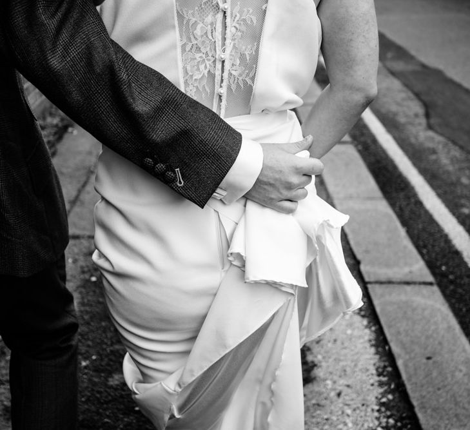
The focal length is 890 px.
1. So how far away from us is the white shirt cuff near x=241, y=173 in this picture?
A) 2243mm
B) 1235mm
B
